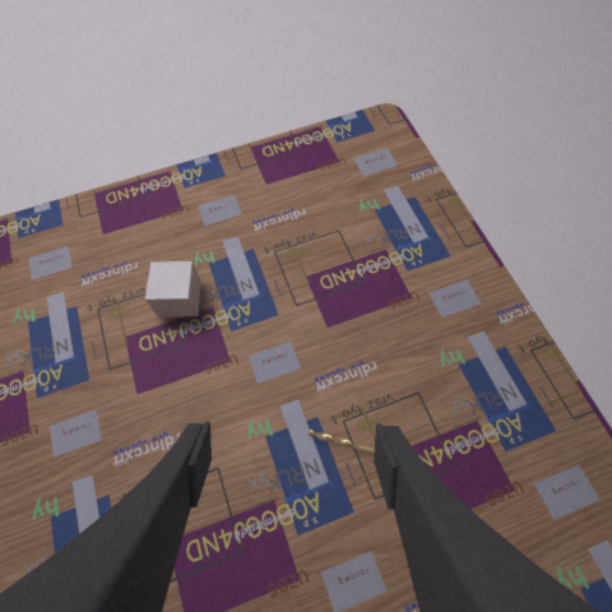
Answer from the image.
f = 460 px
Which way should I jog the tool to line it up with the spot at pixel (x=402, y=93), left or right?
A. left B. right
B. right

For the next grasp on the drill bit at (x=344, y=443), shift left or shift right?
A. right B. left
A. right

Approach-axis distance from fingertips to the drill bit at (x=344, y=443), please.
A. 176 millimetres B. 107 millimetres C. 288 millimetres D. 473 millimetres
A. 176 millimetres

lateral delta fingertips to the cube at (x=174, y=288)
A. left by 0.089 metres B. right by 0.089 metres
A. left by 0.089 metres

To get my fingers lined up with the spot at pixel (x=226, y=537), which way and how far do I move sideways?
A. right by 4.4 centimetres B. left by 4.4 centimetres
B. left by 4.4 centimetres

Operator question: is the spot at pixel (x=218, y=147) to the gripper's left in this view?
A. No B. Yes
B. Yes

